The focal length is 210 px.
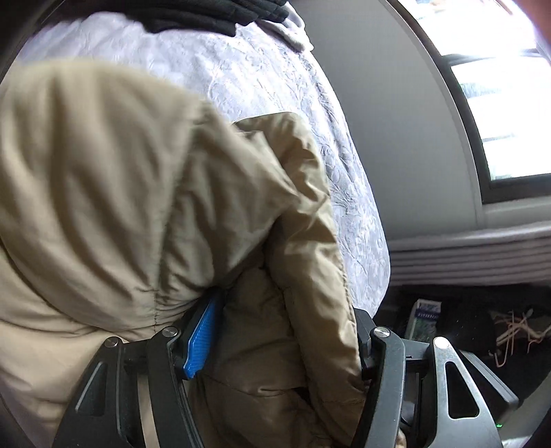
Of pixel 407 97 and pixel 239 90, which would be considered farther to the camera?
pixel 407 97

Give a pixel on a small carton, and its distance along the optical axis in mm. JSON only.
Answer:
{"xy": [423, 318], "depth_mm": 664}

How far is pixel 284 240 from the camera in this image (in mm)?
89

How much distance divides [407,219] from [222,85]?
863 millimetres

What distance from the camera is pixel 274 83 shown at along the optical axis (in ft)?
0.812

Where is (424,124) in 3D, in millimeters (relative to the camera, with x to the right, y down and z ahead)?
(540, -404, 565)

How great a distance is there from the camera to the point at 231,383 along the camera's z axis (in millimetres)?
78

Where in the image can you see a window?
(499, 103)

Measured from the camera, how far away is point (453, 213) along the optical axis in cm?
62.8

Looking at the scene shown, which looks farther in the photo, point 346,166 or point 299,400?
point 346,166

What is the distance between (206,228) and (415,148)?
841mm

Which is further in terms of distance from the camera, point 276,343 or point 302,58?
point 302,58

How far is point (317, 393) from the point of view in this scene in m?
0.070

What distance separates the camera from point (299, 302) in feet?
0.258

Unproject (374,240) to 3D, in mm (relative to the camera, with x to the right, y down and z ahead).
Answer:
(193, 11, 395)

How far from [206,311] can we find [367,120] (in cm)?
87.5

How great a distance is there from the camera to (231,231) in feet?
0.292

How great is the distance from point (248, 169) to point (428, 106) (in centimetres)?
82.9

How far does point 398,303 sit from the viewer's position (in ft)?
2.845
